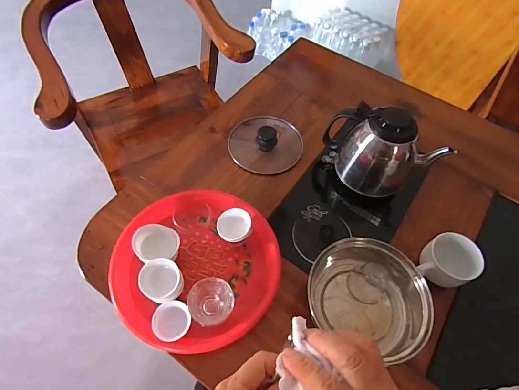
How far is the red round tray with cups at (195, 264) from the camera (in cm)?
50.0
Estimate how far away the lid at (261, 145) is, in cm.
66.2
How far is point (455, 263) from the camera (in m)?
0.48
